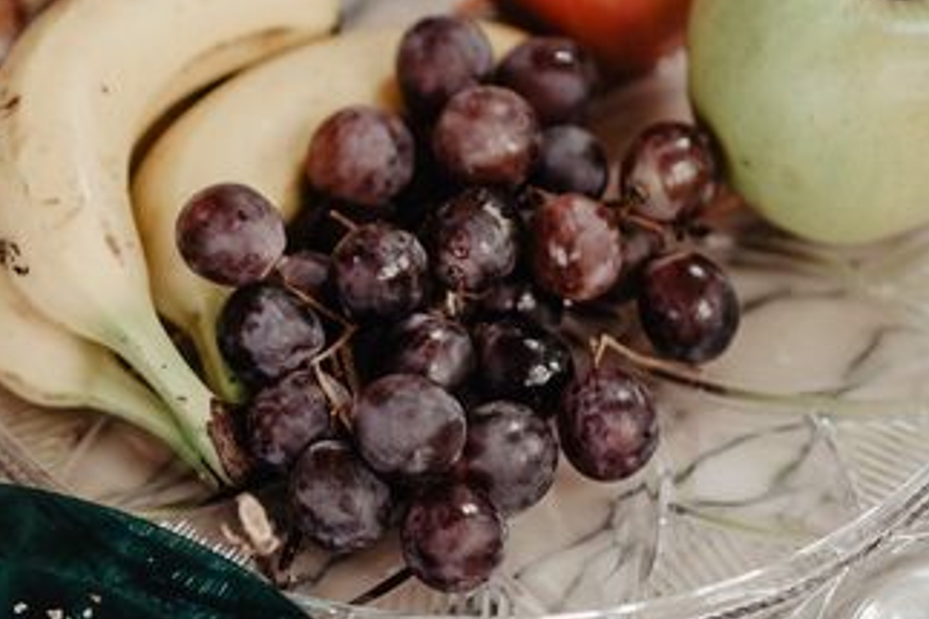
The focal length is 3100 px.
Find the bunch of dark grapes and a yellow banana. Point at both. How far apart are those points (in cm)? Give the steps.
Bunch of dark grapes: at (461, 300), depth ≈ 85.7 cm
Yellow banana: at (102, 128), depth ≈ 88.5 cm
Gap in the image plane ≈ 11.1 cm
Depth gap = 88.5 - 85.7 = 2.8 cm
Total distance = √(gap in the image plane² + depth gap²) = √(11.1² + 2.8²) = 11.4 cm
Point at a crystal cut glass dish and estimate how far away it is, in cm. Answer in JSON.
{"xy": [729, 424], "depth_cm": 89.1}
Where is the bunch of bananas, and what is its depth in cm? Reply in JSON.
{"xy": [110, 231], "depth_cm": 86.0}
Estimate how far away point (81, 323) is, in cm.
85.8
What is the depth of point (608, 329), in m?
0.910
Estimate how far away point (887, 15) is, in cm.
88.0
